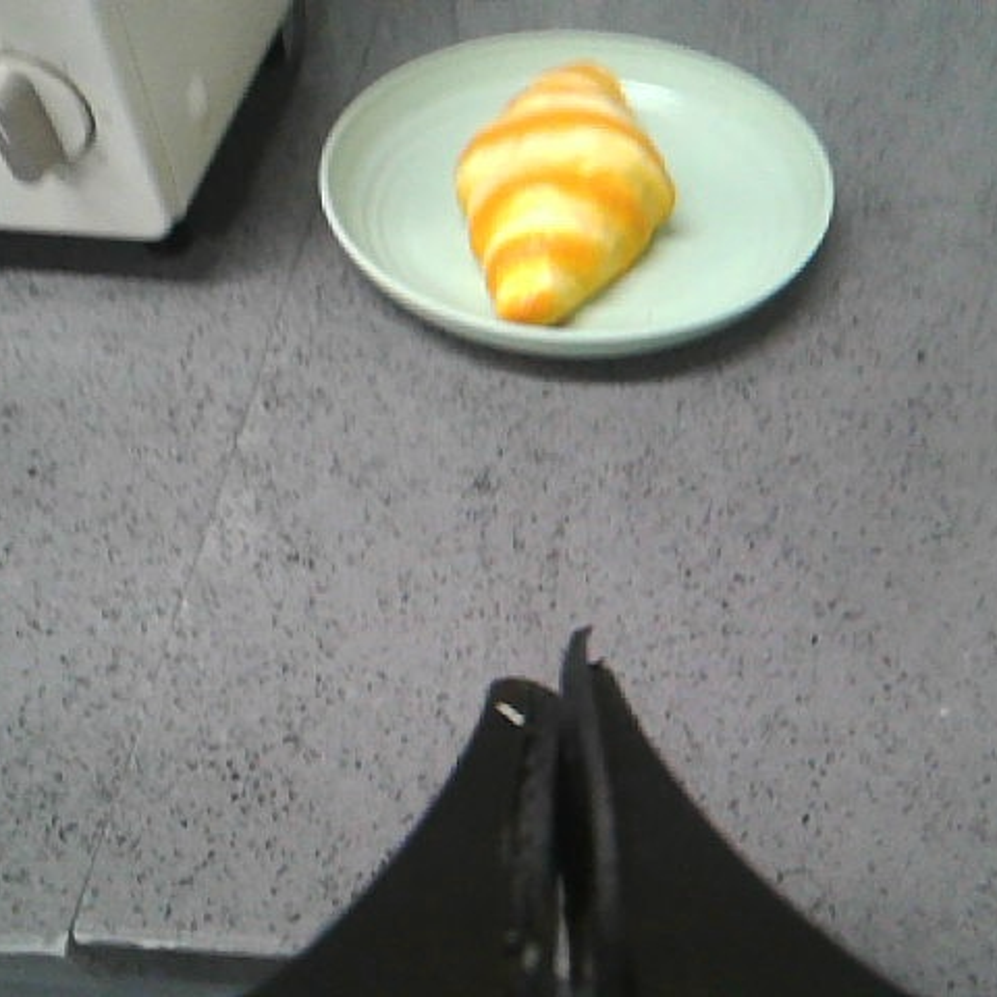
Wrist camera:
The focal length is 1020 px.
the bread up/down from approach axis (gripper frame): 4 cm up
lateral gap from the jaws to the pale green plate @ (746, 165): 8 cm right
the pale green plate up/down from approach axis (gripper frame): 4 cm up
